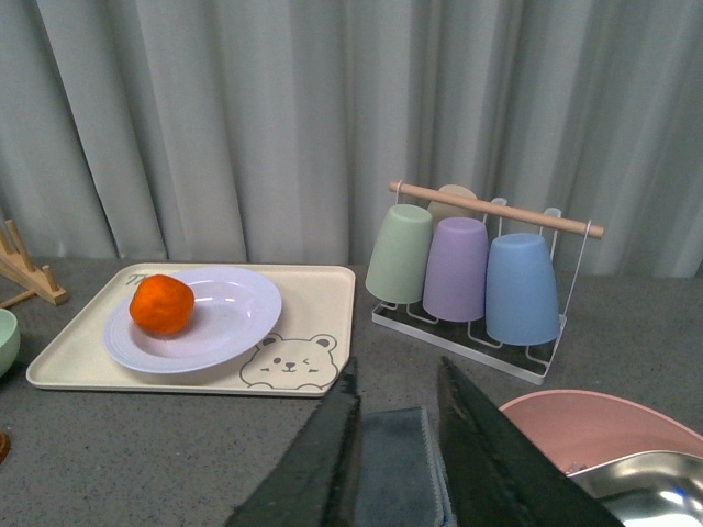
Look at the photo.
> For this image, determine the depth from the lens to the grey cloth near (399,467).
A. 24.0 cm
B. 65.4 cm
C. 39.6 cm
C
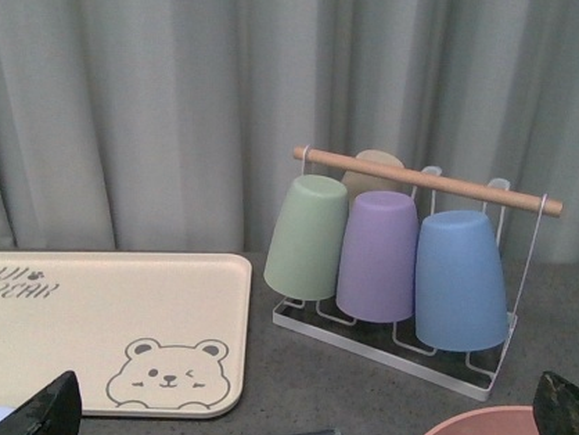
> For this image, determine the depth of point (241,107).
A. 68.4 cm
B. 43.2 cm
A
